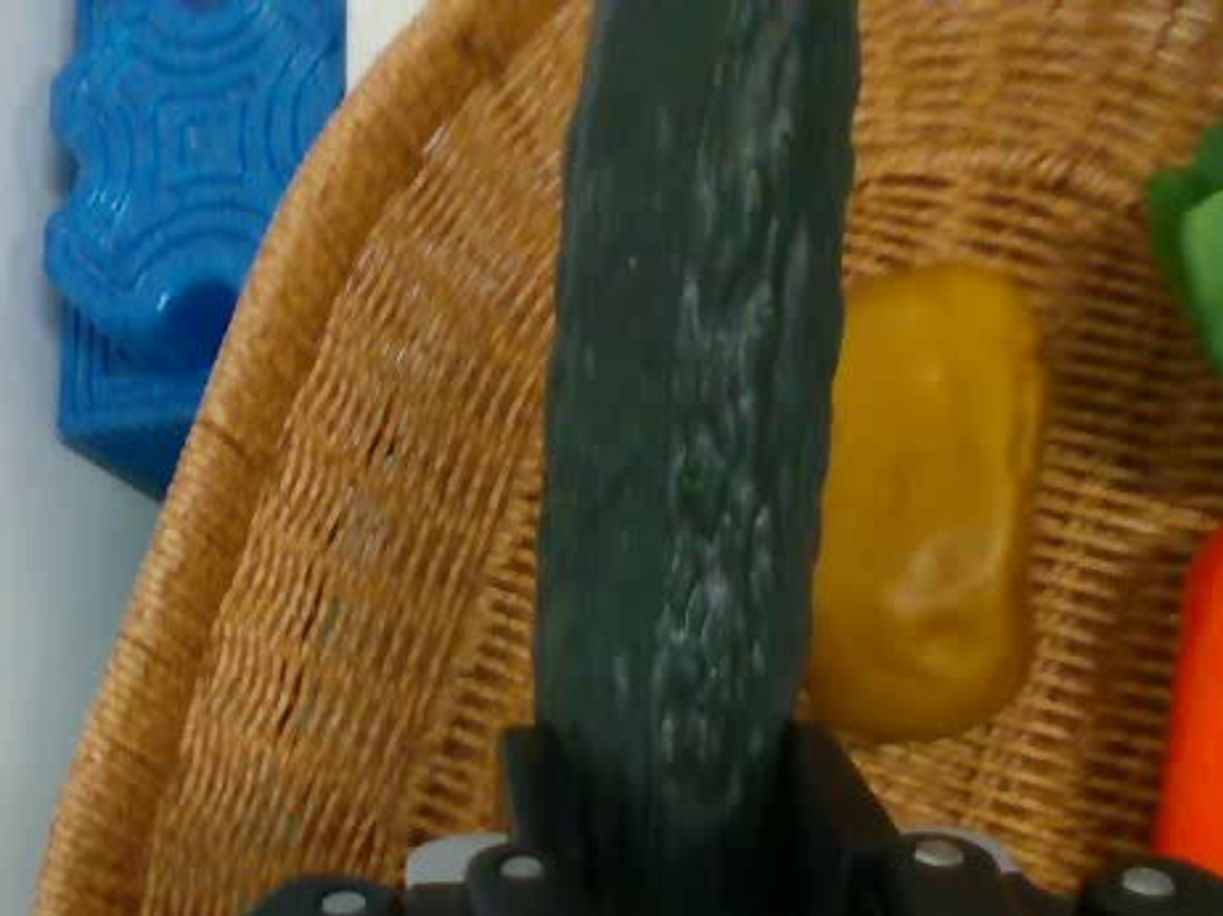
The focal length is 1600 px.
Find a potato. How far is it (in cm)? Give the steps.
Location: (925, 506)
Edges: (913, 740), (951, 265)
Size in pixels = sqrt((951 - 913)^2 + (740 - 265)^2) = 477 px
Actual size ≈ 9.4 cm
Distance from the camera = focal length * actual size / size in pixels = 1600 * 9.4 / 477 = 31.5 cm
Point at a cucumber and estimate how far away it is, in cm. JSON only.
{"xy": [700, 477], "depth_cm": 17.1}
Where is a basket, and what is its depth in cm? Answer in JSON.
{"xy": [332, 665], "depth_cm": 37.0}
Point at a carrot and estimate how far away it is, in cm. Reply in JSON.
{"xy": [1216, 700], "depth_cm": 29.4}
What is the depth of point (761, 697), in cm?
17.6
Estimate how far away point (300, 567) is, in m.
0.36
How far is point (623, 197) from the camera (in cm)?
17.3
